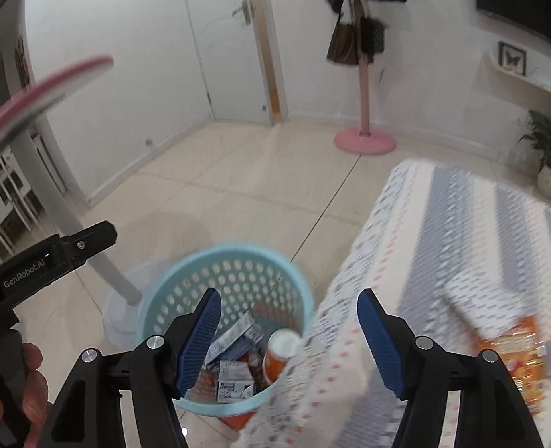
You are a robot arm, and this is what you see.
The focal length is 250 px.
Prompt: Compared with the surface at x=294, y=129, is the surface at x=155, y=214 closer to the camera? (Y/N)
Response: Y

Prompt: what's the gap in depth from the surface at x=342, y=204 to the surface at x=317, y=119
Response: 69.6cm

Prompt: What is the distance between the camera and the surface at x=459, y=181?
Response: 31.4cm

